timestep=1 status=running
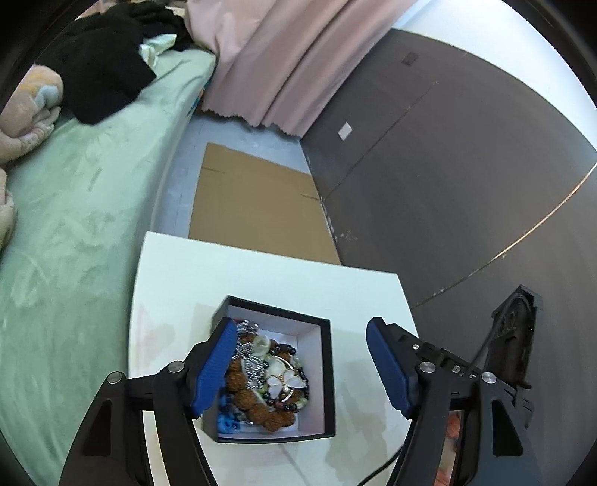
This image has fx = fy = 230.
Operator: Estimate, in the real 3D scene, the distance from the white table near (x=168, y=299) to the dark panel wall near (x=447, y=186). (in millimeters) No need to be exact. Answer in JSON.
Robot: {"estimate_mm": 832}
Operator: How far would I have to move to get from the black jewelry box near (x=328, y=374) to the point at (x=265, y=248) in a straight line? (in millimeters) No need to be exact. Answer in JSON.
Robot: {"estimate_mm": 722}
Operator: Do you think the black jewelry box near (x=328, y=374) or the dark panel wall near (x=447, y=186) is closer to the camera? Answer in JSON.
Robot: {"estimate": "black jewelry box"}
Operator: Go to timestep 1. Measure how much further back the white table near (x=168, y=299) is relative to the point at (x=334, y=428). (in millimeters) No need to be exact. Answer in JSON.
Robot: {"estimate_mm": 37}
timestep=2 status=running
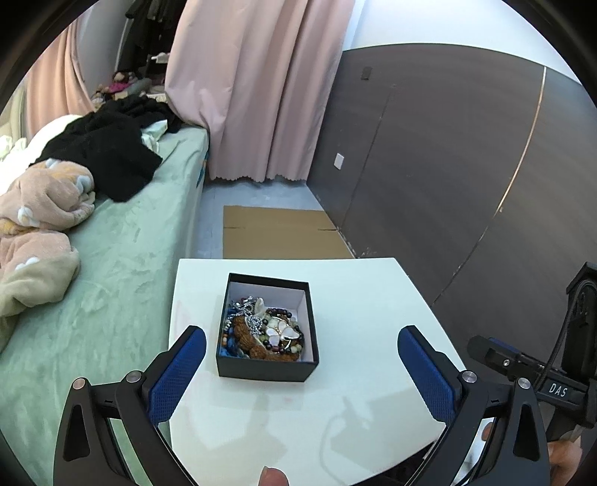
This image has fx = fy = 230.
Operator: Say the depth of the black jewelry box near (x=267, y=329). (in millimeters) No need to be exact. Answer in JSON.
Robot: {"estimate_mm": 257}
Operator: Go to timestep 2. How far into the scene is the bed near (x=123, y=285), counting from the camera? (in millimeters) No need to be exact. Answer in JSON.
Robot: {"estimate_mm": 267}
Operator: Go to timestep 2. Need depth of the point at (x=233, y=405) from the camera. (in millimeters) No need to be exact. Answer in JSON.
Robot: {"estimate_mm": 201}
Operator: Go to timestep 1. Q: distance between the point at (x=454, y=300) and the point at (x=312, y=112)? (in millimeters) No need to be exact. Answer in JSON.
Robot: {"estimate_mm": 1374}
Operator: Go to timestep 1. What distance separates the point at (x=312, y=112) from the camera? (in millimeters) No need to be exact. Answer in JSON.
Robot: {"estimate_mm": 1304}
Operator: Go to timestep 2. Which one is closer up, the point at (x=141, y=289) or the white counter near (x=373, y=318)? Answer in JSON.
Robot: {"estimate": "point at (x=141, y=289)"}
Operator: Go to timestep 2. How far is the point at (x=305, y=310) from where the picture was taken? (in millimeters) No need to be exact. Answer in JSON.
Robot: {"estimate_mm": 282}
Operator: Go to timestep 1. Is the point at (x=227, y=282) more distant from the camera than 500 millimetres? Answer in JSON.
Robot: {"estimate": false}
